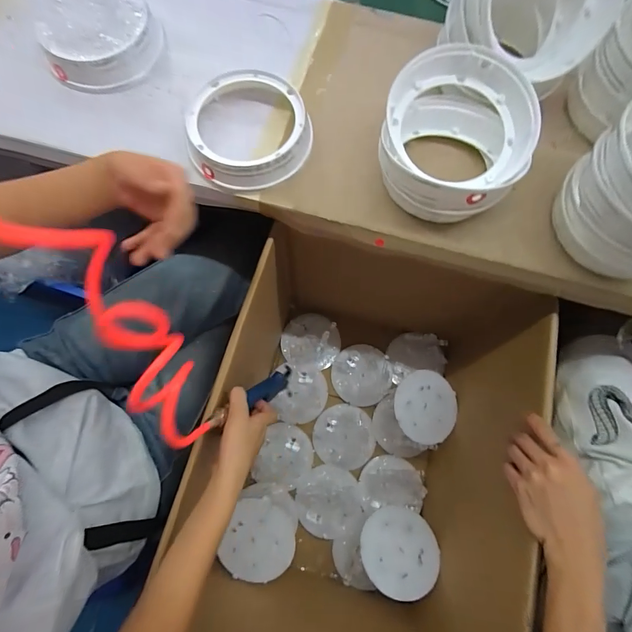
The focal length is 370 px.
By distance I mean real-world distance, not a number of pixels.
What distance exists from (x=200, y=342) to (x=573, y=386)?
0.58 meters

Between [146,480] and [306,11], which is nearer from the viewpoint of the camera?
[146,480]

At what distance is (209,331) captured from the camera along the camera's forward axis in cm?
62.3

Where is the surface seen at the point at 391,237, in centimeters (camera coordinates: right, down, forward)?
(8.9, -9.2, 43.2)

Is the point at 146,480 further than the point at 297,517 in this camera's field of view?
No

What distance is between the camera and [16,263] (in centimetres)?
74.3

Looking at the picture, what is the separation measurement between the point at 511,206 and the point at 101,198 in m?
0.47

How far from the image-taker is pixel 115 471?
1.505 ft

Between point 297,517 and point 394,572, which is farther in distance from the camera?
point 297,517

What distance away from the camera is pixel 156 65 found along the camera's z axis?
47.0 centimetres

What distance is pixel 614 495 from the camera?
46.6 cm

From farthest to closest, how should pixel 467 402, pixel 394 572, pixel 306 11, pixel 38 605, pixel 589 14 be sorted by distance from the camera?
pixel 467 402 > pixel 394 572 > pixel 306 11 > pixel 589 14 > pixel 38 605

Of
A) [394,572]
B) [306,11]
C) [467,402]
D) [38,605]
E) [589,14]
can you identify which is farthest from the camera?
[467,402]

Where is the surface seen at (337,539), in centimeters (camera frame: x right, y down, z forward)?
(4.1, 43.0, 70.6)

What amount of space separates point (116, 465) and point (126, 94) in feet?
1.59

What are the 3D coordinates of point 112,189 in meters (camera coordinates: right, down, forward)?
(-0.205, -0.128, 0.370)

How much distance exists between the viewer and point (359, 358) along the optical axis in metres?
0.80

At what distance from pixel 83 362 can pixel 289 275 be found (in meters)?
0.45

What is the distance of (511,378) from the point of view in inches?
21.63

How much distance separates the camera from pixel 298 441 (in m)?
0.76

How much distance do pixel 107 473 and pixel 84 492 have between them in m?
0.03

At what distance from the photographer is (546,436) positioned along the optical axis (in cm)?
41.9

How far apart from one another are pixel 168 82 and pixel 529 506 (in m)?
0.68
